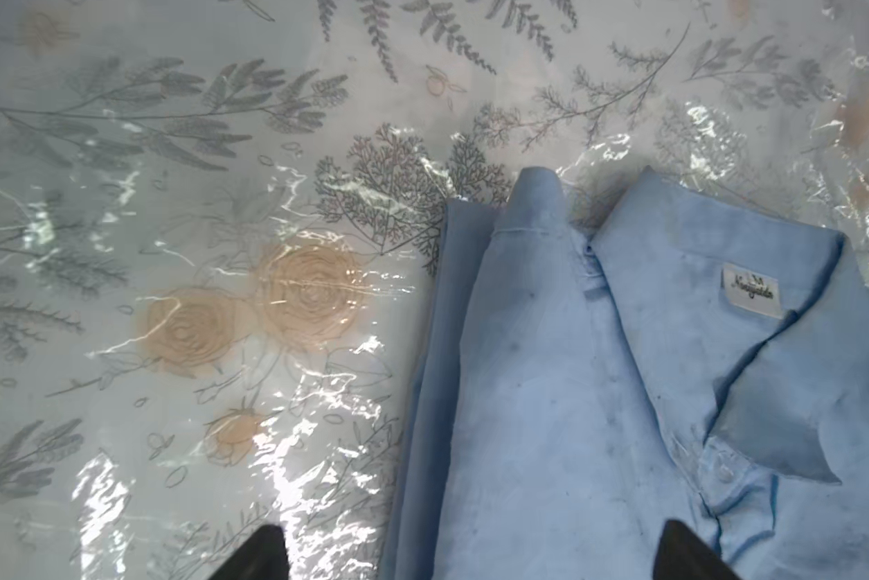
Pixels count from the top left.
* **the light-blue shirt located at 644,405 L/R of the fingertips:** Right
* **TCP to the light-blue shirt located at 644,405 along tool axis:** 90 millimeters
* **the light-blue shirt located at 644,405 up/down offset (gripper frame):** 44 millimeters down
